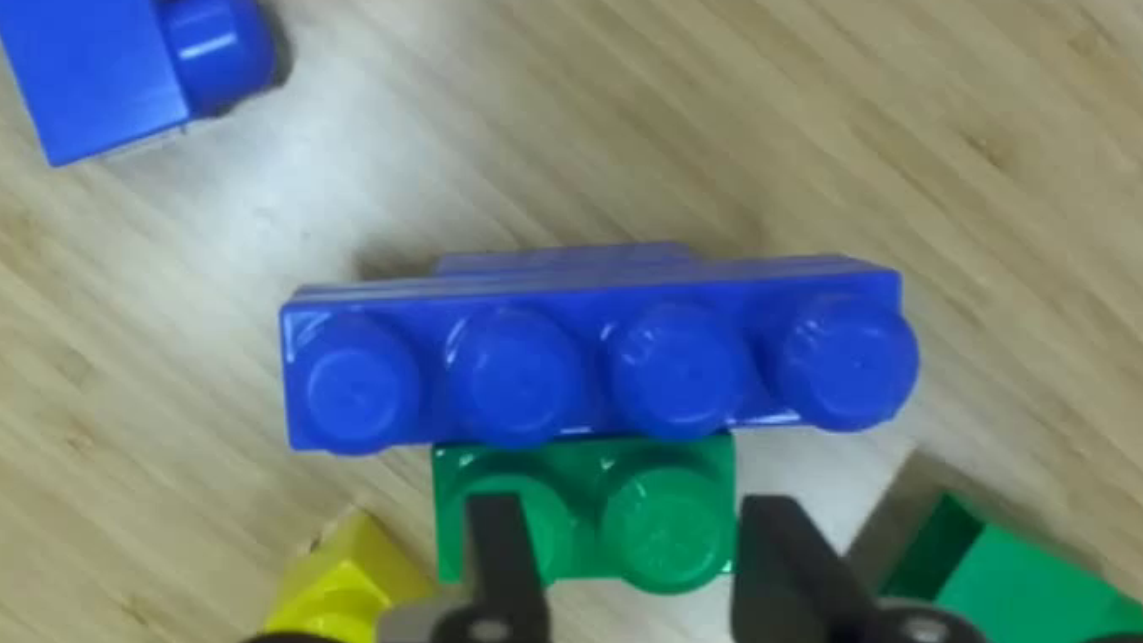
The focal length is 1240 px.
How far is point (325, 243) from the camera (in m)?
0.325
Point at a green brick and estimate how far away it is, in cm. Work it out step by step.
Location: (625, 495)
Opposite edges: (583, 441), (588, 578)
Span in the image = sqrt((588 - 583)^2 + (578 - 441)^2) = 137 px
Actual span ≈ 2.8 cm
Distance = focal length * actual span / span in the image = 1240 * 2.8 / 137 = 25.3 cm
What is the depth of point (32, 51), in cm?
28.5
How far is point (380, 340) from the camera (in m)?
0.231
